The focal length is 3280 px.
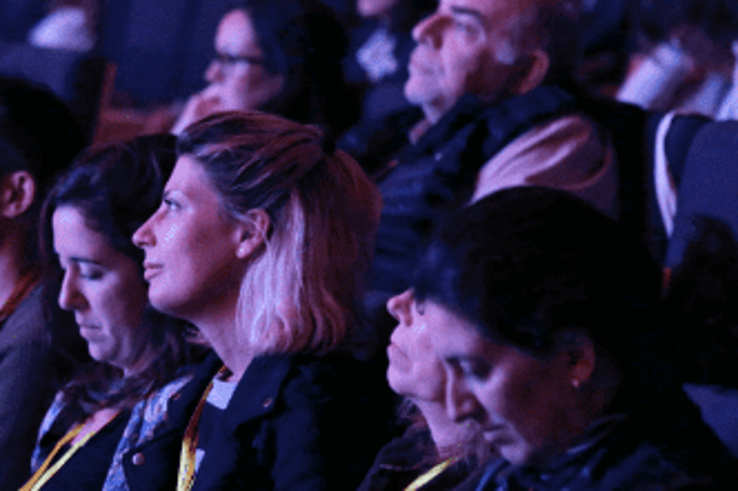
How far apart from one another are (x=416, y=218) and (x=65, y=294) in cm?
149

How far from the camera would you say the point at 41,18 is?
917 cm

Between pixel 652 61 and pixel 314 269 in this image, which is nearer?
pixel 314 269

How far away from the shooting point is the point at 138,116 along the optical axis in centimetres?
764

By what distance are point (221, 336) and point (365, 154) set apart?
7.45 ft

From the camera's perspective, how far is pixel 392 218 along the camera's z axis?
5224mm

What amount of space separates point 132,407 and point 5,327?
0.45 meters

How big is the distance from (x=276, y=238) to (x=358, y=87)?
2998 millimetres

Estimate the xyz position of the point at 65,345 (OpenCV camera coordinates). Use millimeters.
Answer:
(-366, 121, 3949)

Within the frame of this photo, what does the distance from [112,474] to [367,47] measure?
3.75 meters

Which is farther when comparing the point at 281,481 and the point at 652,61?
the point at 652,61

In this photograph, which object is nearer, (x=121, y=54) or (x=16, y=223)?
(x=16, y=223)

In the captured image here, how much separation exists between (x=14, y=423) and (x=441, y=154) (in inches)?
54.7

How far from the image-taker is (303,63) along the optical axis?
576 centimetres

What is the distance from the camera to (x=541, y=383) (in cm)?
248

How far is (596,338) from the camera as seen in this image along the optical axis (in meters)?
2.48

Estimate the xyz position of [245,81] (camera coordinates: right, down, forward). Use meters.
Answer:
(-0.22, -0.29, 5.75)

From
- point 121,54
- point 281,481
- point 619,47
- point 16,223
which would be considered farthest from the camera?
point 121,54

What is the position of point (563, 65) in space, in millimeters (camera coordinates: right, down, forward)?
(313, -290, 5295)

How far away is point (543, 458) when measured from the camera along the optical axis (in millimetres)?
2513

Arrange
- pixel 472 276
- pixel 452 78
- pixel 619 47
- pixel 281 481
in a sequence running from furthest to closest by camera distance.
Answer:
pixel 619 47 → pixel 452 78 → pixel 281 481 → pixel 472 276

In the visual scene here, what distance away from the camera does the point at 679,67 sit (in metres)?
6.17

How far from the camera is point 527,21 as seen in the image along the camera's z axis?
523cm
